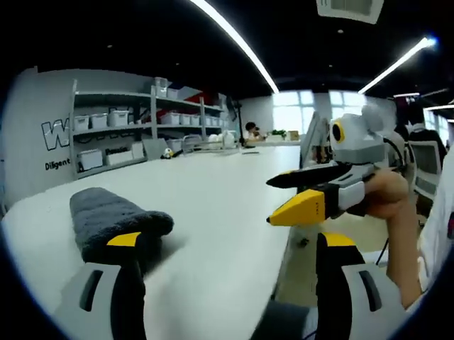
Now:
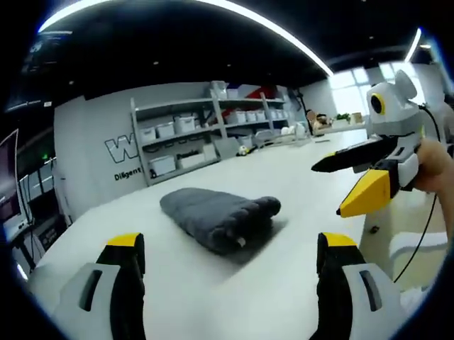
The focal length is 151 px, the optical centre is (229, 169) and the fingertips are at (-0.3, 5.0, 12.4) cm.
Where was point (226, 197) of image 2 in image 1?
[120, 205]
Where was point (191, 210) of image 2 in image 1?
[81, 215]
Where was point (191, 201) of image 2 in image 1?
[85, 205]
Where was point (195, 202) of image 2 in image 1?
[89, 207]
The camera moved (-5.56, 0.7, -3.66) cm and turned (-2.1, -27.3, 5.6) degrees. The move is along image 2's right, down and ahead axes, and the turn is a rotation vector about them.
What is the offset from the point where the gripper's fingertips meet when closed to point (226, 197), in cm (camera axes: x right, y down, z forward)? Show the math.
In image 1: (120, 205)
Lens distortion: too large to triangulate
Estimated depth ≈ 28.2 cm
Right of the camera = (x − centre x) × depth / focal length = (226 − 229) × 28.2 / 151 = -0.6 cm
Down from the camera = (y − centre y) × depth / focal length = (197 − 169) × 28.2 / 151 = 5.2 cm
Offset = (right, down, depth) − fingertips = (-0.6, 5.2, 28.2) − (-0.3, 5.0, 12.4) = (-0.3, 0.2, 15.8) cm
If I closed now, would that point be between the fingertips? no
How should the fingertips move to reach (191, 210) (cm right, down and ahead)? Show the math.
In image 1: (81, 215)
Lens distortion: too large to triangulate
Estimated depth ≈ 24.5 cm
Right of the camera ≈ -6.5 cm
Down from the camera ≈ 6.9 cm
Offset = (right, down, depth) − fingertips = (-6.5, 6.9, 24.5) − (-0.3, 5.0, 12.4) = (-6.2, 1.9, 12.1) cm
If I closed now, would that point be between the fingertips? no
